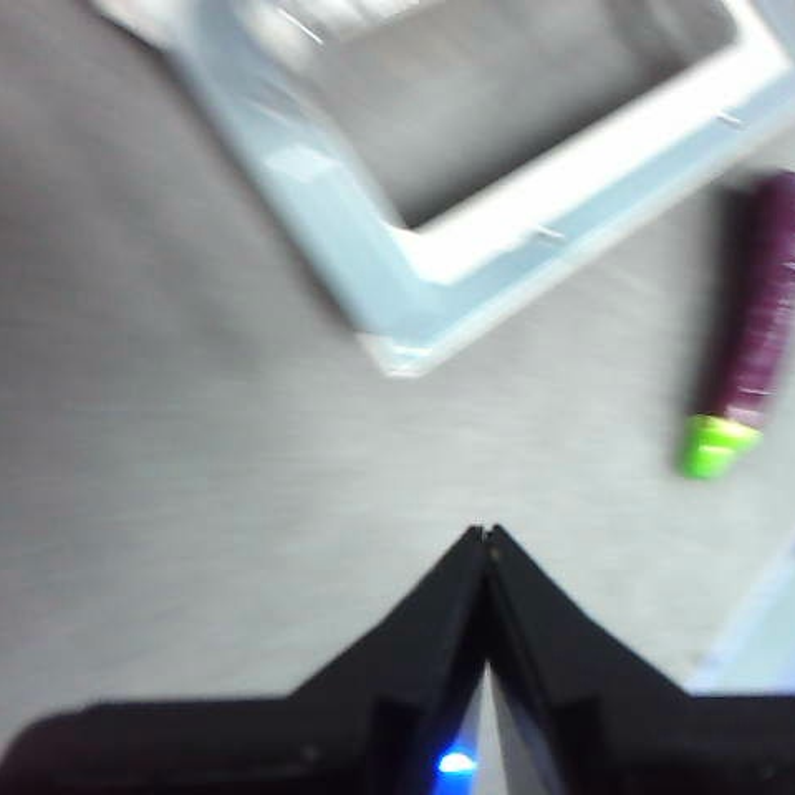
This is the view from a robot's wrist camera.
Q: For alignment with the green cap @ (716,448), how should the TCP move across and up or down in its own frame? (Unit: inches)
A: Right: 4 inches / down: 3 inches.
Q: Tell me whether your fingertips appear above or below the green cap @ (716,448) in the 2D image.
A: Below.
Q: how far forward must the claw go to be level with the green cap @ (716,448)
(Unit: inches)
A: 8 inches.
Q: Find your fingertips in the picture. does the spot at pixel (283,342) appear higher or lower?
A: Higher.
